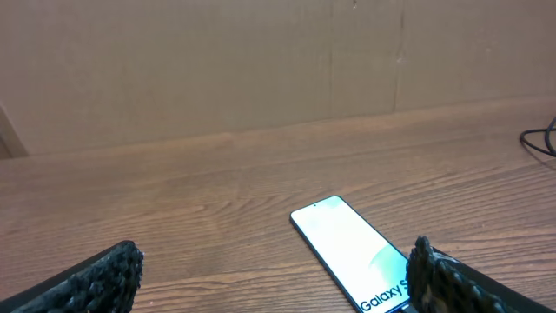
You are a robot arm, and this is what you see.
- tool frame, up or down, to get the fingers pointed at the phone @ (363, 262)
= down
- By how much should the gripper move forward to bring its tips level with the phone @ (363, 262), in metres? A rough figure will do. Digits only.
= 0.14
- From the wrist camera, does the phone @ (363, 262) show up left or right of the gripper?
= right
